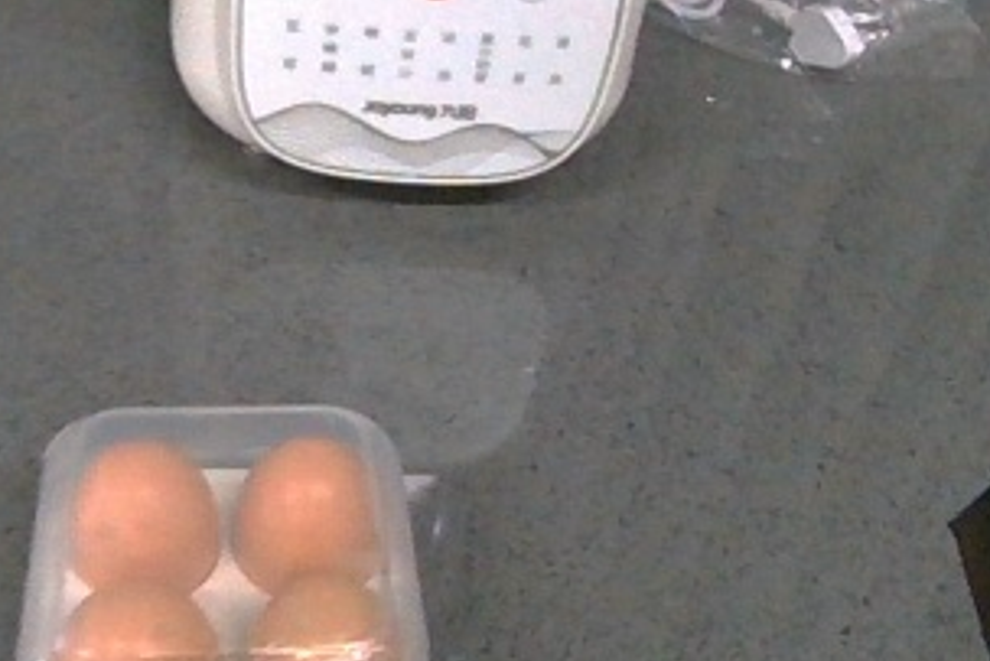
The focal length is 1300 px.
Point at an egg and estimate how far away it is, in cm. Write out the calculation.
Pixel: (144, 522)
Edge pixels: (73, 516), (216, 516)
Apparent span = 216 − 73 = 143 px
Actual span ≈ 3.9 cm
Distance from the camera = focal length × actual span ÷ apparent span = 1300 × 3.9 ÷ 143 = 35.5 cm
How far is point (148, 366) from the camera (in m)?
0.478
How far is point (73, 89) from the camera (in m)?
0.639
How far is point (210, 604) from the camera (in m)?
0.333
